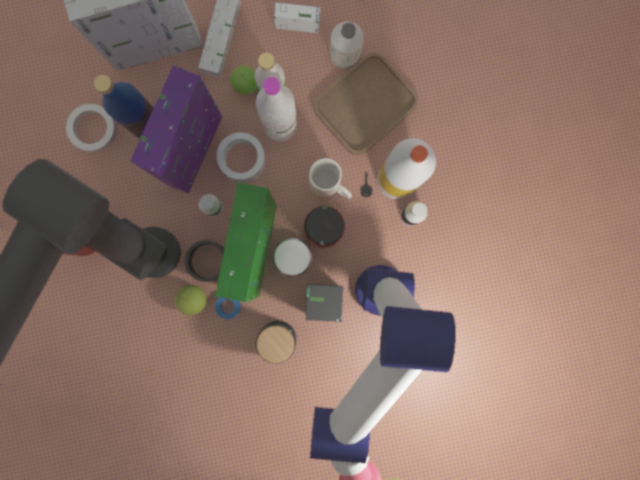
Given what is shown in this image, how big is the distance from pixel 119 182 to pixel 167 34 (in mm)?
343

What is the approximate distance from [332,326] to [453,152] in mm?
481

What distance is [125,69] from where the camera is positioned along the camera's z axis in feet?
4.721

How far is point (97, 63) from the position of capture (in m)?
1.439

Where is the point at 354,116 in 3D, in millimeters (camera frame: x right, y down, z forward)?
(78, -281, 1437)

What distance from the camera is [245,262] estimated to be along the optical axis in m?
1.122

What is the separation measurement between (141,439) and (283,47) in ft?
3.067

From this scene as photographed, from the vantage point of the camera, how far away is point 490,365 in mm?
1412

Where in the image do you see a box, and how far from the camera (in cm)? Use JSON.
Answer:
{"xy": [247, 243], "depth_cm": 112.4}

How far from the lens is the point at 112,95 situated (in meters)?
1.166

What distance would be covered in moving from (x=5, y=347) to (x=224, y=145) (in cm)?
67.5

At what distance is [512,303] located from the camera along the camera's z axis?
4.662 feet

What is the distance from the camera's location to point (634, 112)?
1.450 meters

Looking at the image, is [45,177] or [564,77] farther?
[564,77]

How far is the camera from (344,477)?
3.614 feet

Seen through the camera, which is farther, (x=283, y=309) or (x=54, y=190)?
(x=283, y=309)

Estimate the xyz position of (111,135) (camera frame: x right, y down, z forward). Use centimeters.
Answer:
(-46.4, -23.2, 140.6)

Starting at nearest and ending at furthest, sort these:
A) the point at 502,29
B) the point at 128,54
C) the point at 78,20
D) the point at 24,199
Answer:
the point at 24,199 → the point at 78,20 → the point at 128,54 → the point at 502,29
